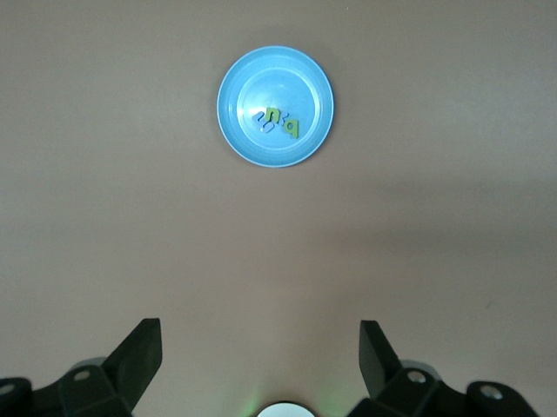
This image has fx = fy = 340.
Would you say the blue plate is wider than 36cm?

No.

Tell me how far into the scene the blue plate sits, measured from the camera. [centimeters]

58.7cm.

